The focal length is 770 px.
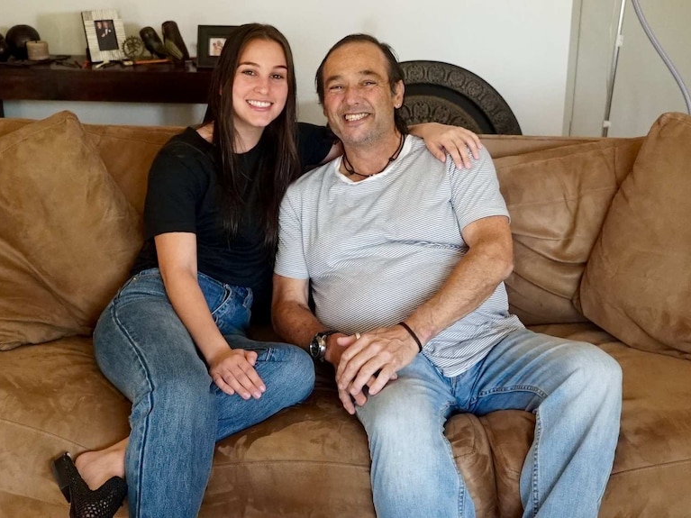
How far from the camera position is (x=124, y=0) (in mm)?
3305

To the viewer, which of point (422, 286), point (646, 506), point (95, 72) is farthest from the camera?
point (95, 72)

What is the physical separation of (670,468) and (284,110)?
1140 millimetres

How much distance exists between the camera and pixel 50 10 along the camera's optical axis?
3.33 m

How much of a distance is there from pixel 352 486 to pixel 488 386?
0.38 meters

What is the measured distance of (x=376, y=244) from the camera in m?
1.77

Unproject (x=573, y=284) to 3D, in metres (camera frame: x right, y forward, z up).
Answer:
(0.58, 1.96, -0.06)

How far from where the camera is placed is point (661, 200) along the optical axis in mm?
1786

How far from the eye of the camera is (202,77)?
3017mm

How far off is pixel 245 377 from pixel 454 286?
0.48 meters

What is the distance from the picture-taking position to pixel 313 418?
1.54 meters

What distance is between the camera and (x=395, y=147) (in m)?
1.87

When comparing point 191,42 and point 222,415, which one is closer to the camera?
point 222,415

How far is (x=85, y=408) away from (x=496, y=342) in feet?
2.89

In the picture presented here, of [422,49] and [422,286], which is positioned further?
[422,49]

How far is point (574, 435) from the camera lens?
144cm

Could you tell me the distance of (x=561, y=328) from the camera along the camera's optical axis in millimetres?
1972

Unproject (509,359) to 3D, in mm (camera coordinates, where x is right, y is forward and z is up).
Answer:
(348, 1624, -214)

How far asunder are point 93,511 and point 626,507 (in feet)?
3.21

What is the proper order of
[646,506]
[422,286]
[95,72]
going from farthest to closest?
[95,72]
[422,286]
[646,506]

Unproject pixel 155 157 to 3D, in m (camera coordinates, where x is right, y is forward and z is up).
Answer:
(-0.45, 1.82, 0.24)

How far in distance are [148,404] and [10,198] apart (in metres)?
0.69

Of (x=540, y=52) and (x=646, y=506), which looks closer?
(x=646, y=506)
